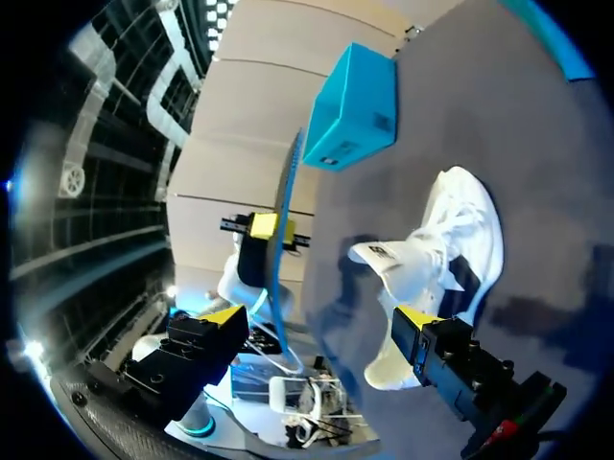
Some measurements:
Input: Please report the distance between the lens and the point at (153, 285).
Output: ~463.7 centimeters
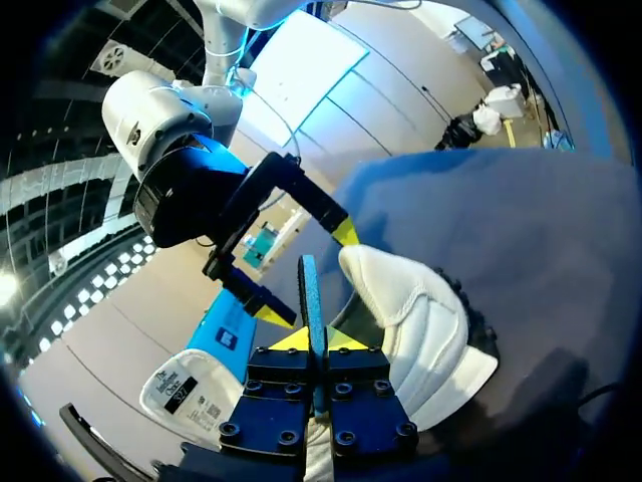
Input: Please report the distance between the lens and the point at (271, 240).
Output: ~188.7 centimeters
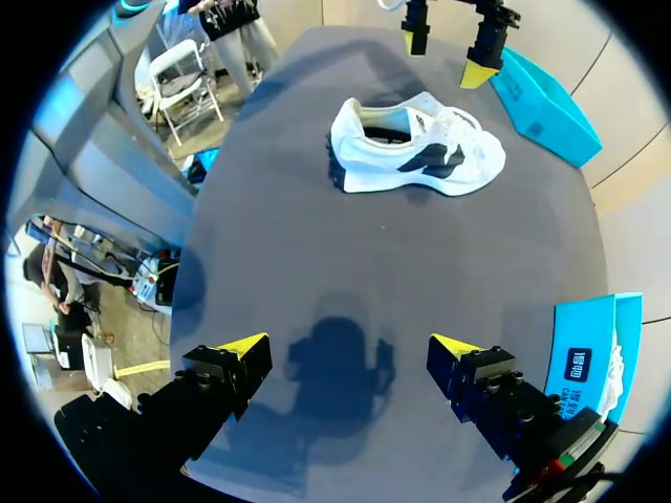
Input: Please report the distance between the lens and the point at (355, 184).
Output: ~29.3 centimeters
